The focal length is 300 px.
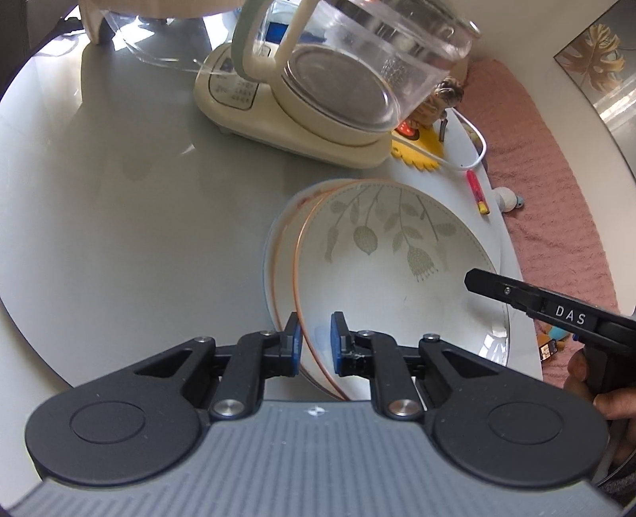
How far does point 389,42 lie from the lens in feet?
0.589

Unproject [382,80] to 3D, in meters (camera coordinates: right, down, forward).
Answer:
(0.061, -0.158, 0.238)

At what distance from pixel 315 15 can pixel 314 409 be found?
0.263 m

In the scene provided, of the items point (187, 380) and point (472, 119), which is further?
point (472, 119)

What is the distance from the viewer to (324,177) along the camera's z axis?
0.311 metres

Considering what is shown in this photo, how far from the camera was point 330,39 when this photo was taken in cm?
20.7

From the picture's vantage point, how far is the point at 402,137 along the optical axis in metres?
0.410

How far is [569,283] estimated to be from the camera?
1.041 meters

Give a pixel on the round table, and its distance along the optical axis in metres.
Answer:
[139, 199], 0.212 metres

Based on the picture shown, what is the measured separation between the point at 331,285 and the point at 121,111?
0.877 ft

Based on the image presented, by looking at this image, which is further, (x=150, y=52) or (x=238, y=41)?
(x=150, y=52)

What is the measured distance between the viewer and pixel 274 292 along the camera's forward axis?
16.7 cm

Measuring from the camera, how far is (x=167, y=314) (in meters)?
0.196

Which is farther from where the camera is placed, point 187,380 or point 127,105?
point 127,105

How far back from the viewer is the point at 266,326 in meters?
0.228

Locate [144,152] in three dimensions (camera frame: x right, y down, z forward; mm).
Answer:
(-156, -91, 230)

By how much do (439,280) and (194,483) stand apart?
22.5 cm

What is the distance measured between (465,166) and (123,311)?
524 millimetres
